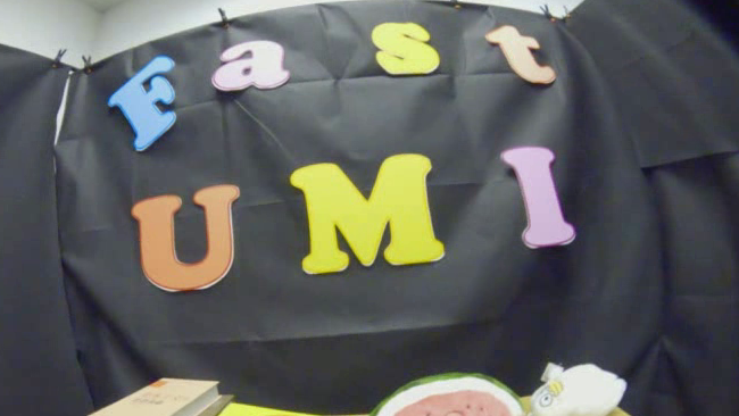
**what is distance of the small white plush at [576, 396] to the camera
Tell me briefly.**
I'd say 49.0 cm.

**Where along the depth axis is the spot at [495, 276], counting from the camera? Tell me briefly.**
Somewhere near 86.5 cm.

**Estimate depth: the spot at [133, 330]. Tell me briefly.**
About 81.4 cm.

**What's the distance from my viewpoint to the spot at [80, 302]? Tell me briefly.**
Around 80.9 cm.

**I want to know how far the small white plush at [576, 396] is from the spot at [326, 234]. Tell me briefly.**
Estimated: 69.4 cm.

